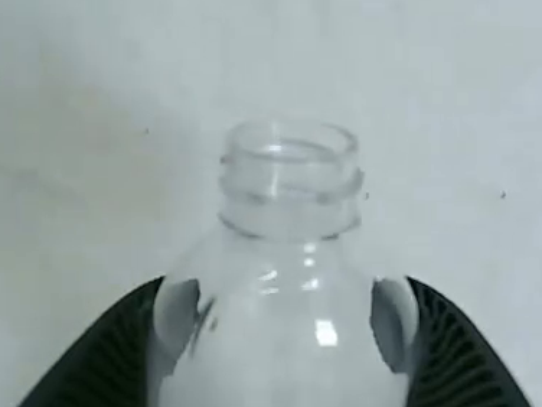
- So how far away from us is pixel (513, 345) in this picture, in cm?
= 19.7
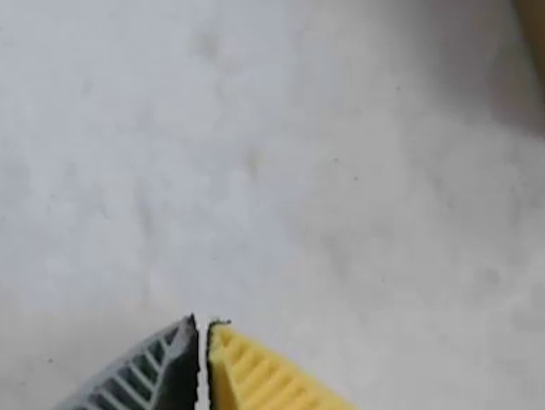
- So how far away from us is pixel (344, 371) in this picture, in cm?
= 16.4
